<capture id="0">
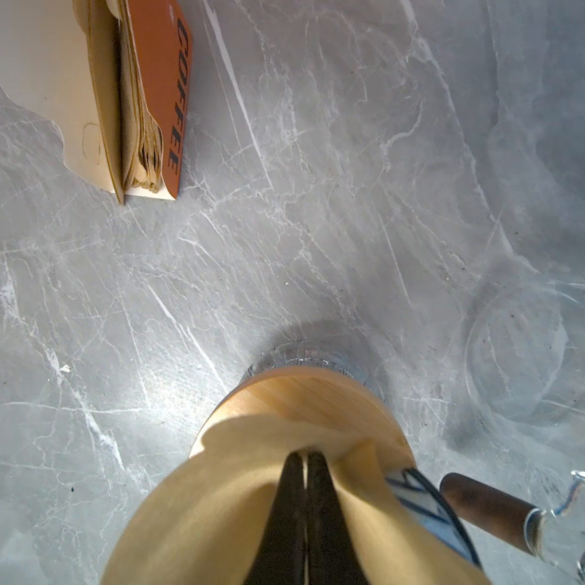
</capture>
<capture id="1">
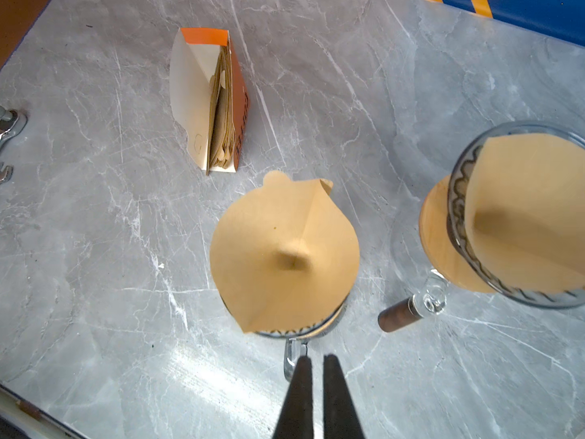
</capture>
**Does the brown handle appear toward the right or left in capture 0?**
right

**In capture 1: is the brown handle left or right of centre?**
right

